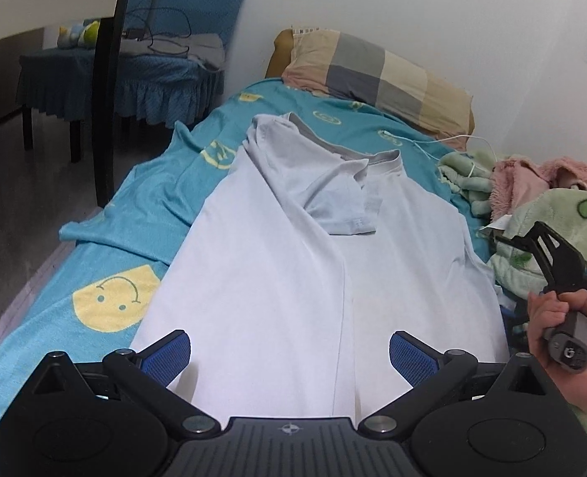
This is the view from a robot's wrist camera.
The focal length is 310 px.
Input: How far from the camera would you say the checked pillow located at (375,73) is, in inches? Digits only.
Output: 35
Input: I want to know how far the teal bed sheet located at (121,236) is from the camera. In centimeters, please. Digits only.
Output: 26
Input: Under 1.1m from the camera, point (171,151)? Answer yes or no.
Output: yes
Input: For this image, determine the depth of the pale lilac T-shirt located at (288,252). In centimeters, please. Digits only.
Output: 28
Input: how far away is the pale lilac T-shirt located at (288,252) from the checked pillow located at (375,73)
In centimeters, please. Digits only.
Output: 88
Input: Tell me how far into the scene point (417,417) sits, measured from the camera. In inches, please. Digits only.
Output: 2
